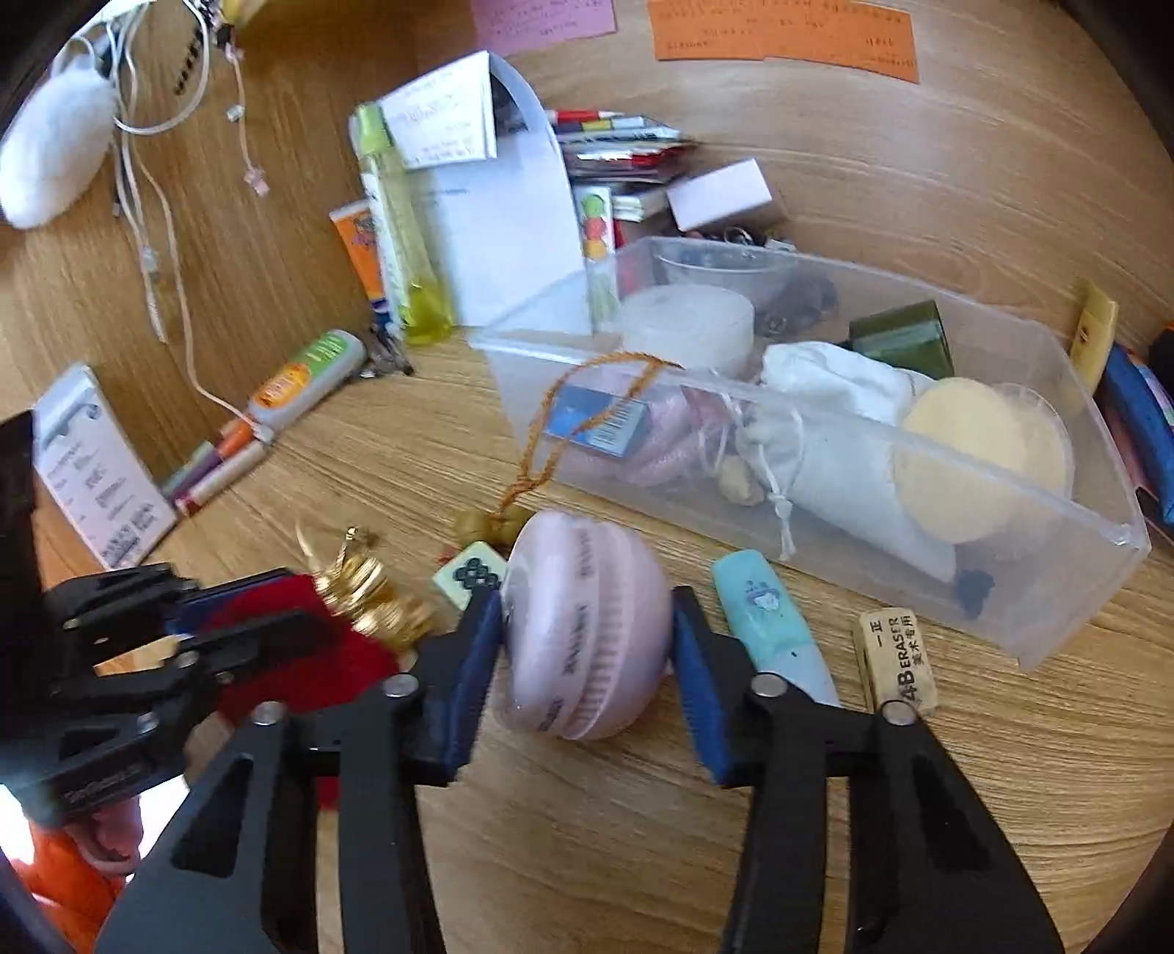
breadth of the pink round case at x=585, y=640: 39 millimetres.
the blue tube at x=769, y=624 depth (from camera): 130 millimetres.
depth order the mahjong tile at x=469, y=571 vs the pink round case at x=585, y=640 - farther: The mahjong tile.
